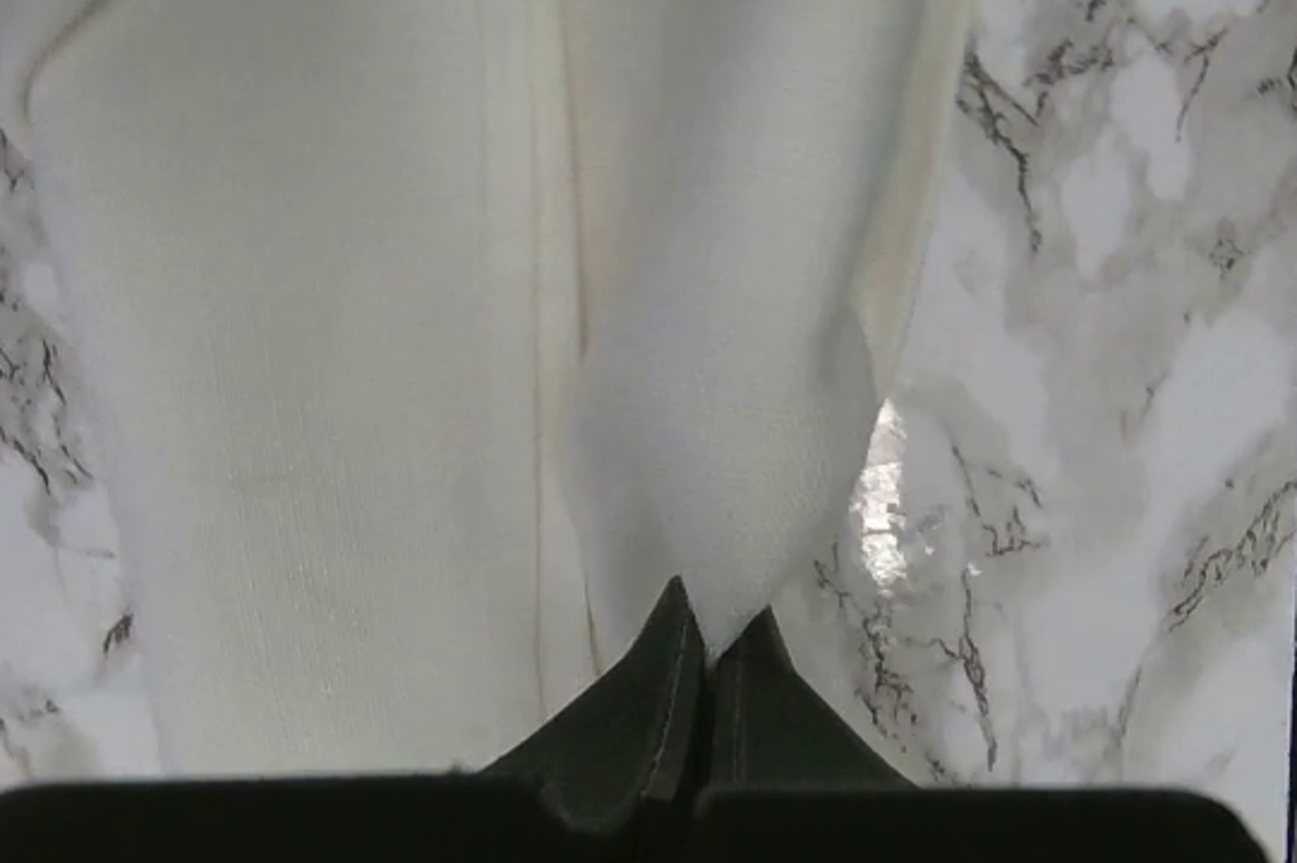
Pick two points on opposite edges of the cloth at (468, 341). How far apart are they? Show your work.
Real span ~ 14.5 cm
Endpoints: (77, 341), (897, 341)
Apparent span = 897 - 77 = 820 px
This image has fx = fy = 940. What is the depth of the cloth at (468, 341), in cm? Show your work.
Distance = focal length * real span / apparent span = 940 * 14.5 / 820 = 16.6 cm
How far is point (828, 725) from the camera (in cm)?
9.0
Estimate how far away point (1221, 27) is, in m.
0.18
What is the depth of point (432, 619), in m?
0.18
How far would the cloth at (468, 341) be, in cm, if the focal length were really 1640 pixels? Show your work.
Distance = focal length * real span / apparent span = 1640 * 14.5 / 820 = 29.0 cm
